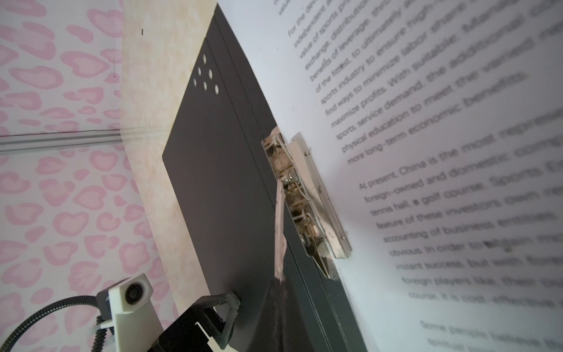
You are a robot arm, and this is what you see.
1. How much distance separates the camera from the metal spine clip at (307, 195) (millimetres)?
Depth: 122 millimetres.
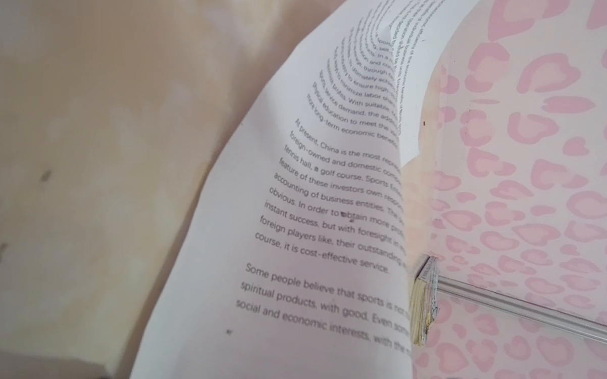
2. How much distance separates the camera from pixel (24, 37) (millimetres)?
Depth: 61 millimetres.
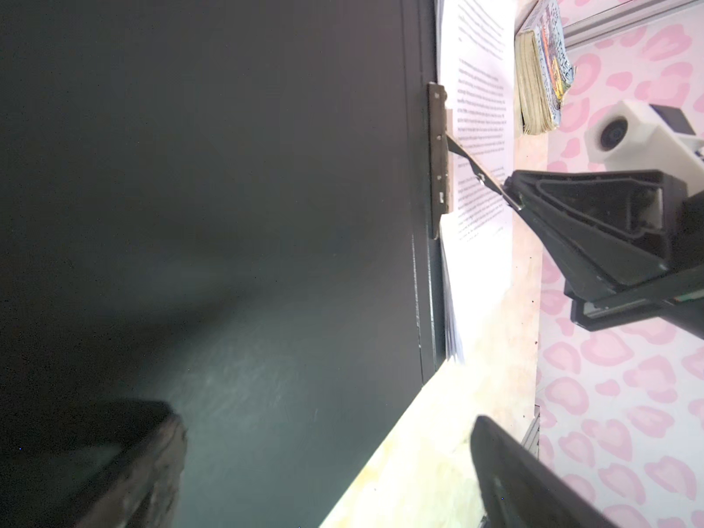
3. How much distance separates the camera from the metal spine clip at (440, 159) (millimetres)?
Depth: 225 millimetres.
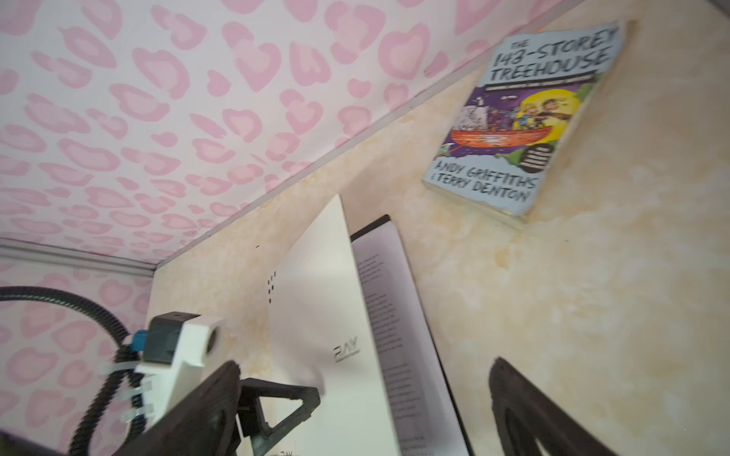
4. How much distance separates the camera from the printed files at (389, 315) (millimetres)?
Depth: 319 millimetres.
